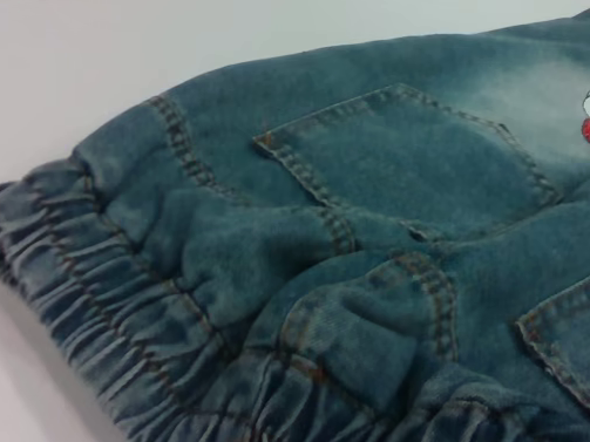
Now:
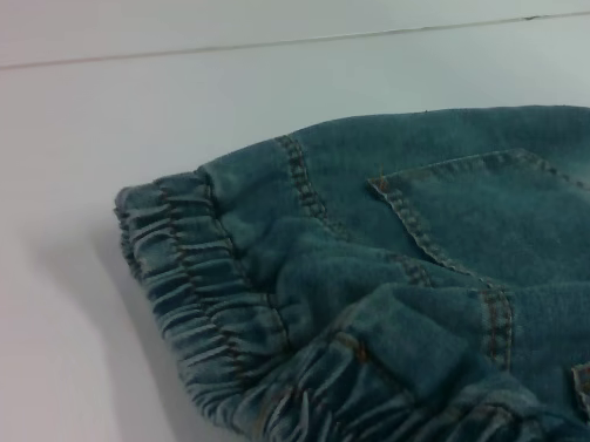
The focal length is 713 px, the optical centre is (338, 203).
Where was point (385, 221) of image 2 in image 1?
[276, 177]
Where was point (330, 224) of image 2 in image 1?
[220, 189]
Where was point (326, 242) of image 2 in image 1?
[219, 208]
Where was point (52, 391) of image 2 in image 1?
out of view
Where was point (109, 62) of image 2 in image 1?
out of view
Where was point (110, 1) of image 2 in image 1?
out of view
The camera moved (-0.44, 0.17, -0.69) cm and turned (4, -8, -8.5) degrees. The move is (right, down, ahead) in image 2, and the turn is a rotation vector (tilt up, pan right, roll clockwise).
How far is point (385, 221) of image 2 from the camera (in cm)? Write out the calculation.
Same point in image 1: (276, 177)
Lens distortion: small
With the camera's turn undone = (276, 177) rotated by (-4, 8, 8.5) degrees = (376, 225)
Parallax in x = 376 − 385 = -9 px, too small to triangulate
Depth ≈ 36.7 cm
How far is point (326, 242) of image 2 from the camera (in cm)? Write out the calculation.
Same point in image 1: (219, 208)
Lens distortion: small
With the camera's turn undone = (219, 208) rotated by (-4, 8, 8.5) degrees = (316, 247)
Parallax in x = 316 − 326 = -10 px
Pixels from centre = 316 − 338 = -22 px
Depth = (focal length × move right − pixels from centre × move ahead) ÷ parallax = (713 × (-0.44) − (-22) × (-0.69)) ÷ (-10) = (-313.72 − 15.18) ÷ (-10) = -328.9 ÷ (-10) = 32.9 cm
